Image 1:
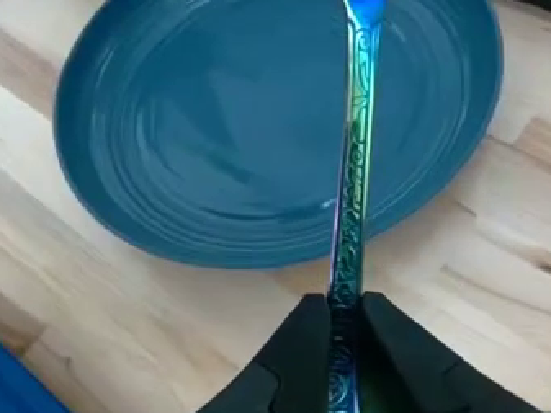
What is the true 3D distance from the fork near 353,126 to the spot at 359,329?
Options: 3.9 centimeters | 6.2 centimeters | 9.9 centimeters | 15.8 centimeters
3.9 centimeters
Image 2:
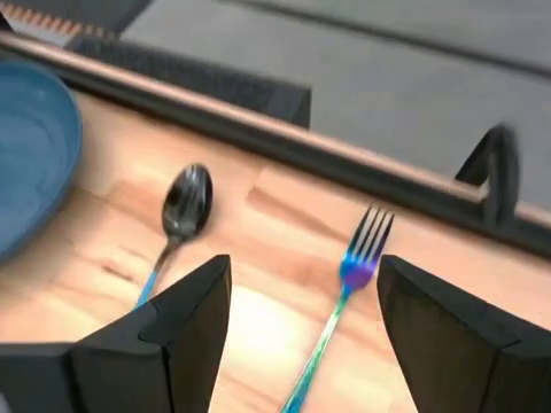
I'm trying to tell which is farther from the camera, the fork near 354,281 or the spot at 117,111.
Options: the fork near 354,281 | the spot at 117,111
the spot at 117,111
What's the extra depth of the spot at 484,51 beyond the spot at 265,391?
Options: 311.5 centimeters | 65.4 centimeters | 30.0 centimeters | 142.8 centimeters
142.8 centimeters
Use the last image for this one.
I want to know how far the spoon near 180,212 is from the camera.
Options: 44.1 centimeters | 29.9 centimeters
29.9 centimeters
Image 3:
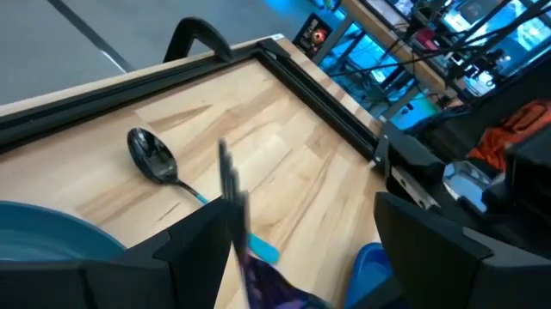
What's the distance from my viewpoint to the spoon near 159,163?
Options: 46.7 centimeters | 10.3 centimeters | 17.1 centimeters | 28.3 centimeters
28.3 centimeters
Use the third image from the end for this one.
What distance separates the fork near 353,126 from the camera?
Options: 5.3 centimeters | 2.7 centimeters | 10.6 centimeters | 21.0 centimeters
10.6 centimeters
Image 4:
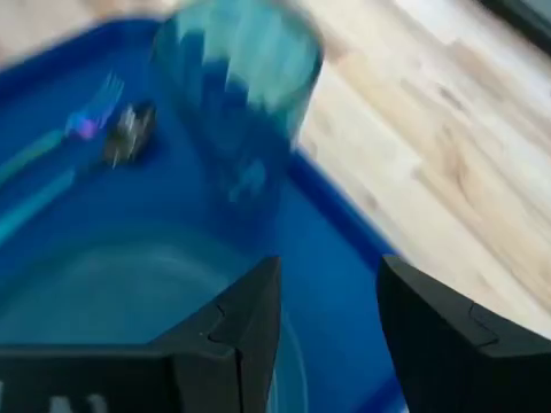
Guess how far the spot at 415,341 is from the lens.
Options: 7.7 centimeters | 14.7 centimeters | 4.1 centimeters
7.7 centimeters
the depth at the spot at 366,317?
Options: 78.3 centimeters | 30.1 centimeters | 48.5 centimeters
30.1 centimeters
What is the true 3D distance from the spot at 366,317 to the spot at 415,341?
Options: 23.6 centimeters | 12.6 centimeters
23.6 centimeters
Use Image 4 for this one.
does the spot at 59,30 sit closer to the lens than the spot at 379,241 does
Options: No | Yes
No
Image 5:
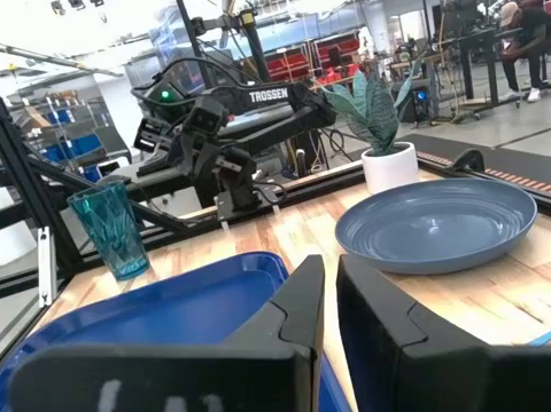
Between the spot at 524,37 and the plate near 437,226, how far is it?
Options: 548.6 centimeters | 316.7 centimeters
548.6 centimeters
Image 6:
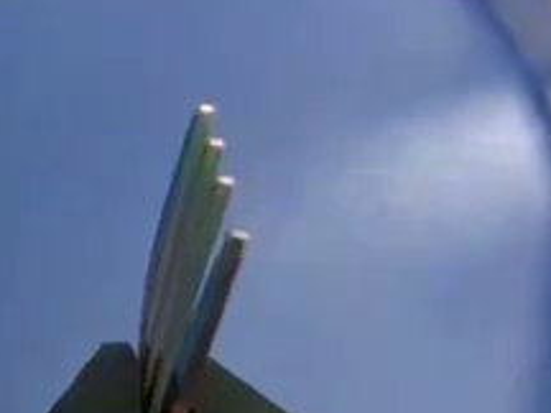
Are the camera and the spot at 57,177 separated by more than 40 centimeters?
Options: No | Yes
No
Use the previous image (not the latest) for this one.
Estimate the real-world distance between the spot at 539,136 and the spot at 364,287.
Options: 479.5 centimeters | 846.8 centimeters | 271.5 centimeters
479.5 centimeters
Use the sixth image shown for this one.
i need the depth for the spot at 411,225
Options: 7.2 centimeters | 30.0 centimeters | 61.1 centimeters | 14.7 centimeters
30.0 centimeters
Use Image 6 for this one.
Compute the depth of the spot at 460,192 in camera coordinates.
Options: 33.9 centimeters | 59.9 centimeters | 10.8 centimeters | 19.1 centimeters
33.9 centimeters
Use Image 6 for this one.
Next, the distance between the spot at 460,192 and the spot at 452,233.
2.2 centimeters
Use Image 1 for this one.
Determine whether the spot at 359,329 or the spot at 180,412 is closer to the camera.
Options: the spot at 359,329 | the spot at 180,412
the spot at 359,329
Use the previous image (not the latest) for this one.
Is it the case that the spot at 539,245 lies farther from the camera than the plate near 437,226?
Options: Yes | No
No
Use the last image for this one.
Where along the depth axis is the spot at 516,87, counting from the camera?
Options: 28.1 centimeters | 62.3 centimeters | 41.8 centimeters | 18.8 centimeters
41.8 centimeters
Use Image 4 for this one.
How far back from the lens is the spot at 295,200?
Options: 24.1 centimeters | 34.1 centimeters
34.1 centimeters
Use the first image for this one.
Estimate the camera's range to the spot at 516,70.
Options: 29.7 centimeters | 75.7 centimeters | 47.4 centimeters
29.7 centimeters
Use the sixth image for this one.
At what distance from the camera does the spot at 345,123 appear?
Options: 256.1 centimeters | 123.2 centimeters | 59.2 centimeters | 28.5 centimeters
28.5 centimeters
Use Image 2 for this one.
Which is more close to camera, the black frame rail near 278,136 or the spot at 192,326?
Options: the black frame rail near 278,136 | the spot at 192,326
the spot at 192,326
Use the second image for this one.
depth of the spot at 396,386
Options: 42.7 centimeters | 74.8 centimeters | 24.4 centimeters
24.4 centimeters
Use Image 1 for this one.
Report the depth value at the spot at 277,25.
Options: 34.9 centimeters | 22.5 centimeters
34.9 centimeters
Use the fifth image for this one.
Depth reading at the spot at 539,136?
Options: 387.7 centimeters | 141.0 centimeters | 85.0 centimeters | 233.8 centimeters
387.7 centimeters
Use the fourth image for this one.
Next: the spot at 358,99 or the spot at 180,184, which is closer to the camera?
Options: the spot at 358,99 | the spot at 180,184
the spot at 180,184
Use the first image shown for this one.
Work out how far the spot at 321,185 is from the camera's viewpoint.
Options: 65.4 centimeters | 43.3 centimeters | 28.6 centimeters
28.6 centimeters
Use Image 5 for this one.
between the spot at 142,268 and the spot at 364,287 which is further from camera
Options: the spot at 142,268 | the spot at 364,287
the spot at 142,268
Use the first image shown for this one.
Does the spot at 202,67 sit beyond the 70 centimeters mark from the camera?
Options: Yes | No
No
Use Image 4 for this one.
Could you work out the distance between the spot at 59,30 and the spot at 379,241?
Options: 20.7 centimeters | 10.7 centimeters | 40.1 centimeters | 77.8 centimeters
40.1 centimeters
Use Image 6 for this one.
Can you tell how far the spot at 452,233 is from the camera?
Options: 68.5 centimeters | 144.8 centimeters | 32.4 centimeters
32.4 centimeters
